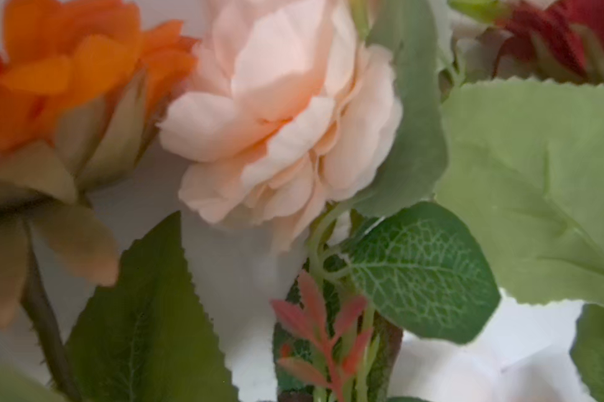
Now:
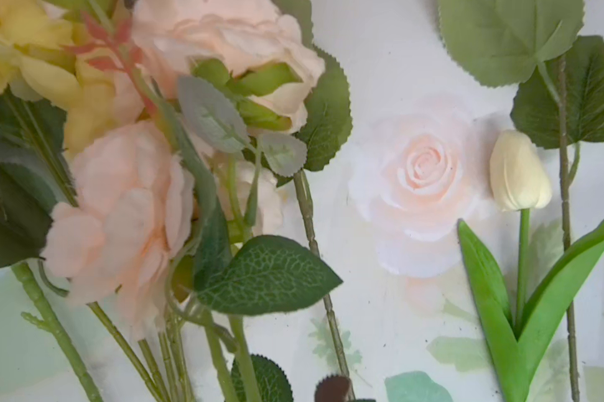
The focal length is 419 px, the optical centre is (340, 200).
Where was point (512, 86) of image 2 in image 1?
[575, 303]
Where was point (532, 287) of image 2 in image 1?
out of view
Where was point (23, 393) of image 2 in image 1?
out of view
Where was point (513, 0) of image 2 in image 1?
[588, 182]
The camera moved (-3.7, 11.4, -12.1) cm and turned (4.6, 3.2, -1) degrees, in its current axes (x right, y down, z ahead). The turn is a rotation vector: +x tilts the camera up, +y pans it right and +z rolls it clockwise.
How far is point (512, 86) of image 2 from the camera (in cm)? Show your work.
In image 1: (575, 303)
Lens distortion: small, but non-square pixels can throw off triangulation
Depth by eye ~ 26.8 cm
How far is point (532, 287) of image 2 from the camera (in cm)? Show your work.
In image 1: out of view, so can't triangulate
Depth by eye ~ 25.8 cm
